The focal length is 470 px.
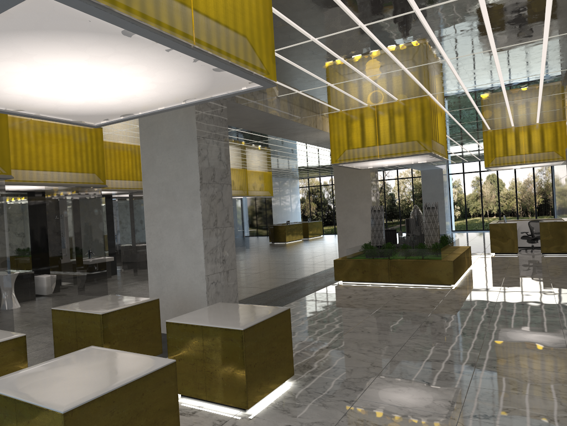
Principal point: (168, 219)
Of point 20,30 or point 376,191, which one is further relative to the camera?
point 376,191

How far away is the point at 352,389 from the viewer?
6.89 meters

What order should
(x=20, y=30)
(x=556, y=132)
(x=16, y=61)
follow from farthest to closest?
(x=556, y=132)
(x=16, y=61)
(x=20, y=30)

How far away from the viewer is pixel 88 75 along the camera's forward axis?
4.83m

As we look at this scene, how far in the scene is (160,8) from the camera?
12.6ft

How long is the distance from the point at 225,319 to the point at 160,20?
4.33 meters

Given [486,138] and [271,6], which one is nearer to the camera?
[271,6]

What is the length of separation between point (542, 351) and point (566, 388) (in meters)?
1.87

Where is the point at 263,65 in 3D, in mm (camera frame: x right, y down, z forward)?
(1077, -1735, 5316)

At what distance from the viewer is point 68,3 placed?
125 inches

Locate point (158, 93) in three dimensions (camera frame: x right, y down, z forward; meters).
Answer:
(-0.11, -1.52, 5.67)

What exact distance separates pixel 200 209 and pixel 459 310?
274 inches

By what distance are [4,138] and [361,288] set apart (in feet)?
38.6

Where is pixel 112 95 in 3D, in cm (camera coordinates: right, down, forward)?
(-67, -149, 565)

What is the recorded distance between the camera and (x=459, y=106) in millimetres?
16351

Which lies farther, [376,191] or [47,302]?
[376,191]

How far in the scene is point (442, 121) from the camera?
54.2 feet

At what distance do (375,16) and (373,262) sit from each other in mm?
9743

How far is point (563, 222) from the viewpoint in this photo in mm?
20770

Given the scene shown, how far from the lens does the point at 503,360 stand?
25.5ft

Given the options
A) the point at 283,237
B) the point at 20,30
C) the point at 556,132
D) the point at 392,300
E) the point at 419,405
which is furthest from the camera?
the point at 283,237

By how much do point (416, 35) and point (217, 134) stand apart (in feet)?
14.3

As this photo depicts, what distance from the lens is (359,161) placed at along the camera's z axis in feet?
51.5
